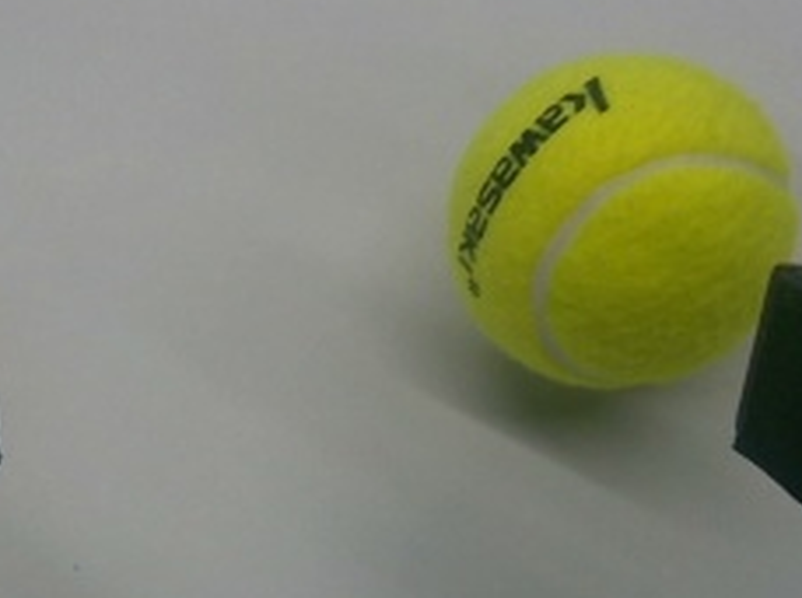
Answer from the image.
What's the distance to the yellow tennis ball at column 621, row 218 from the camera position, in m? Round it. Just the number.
0.13

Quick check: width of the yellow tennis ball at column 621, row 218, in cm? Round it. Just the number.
6

